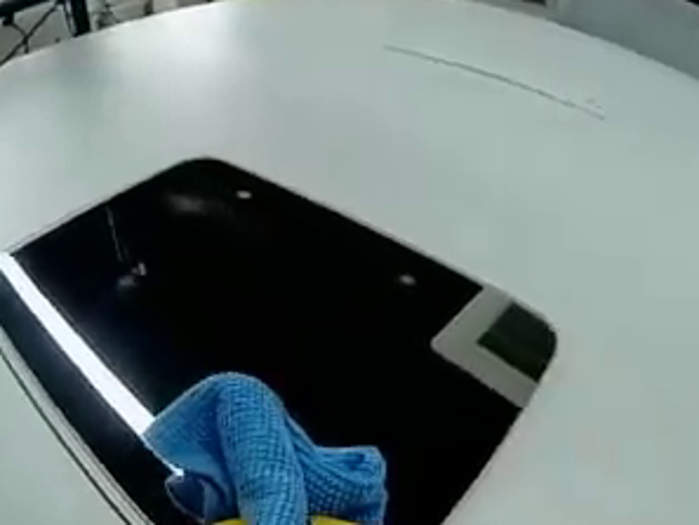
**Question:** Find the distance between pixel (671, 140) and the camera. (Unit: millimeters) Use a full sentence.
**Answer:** From the lens, pixel (671, 140) is about 425 millimeters away.

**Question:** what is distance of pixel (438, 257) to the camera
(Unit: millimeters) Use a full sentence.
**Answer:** The camera sees pixel (438, 257) at a depth of 227 millimeters.

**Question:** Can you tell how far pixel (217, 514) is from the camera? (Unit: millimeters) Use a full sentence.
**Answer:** From the viewpoint of this photo, pixel (217, 514) is 110 millimeters away.

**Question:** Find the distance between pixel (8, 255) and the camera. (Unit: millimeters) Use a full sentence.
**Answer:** The picture puts pixel (8, 255) at a depth of 206 millimeters.

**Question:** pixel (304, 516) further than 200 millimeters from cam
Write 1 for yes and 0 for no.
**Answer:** 0

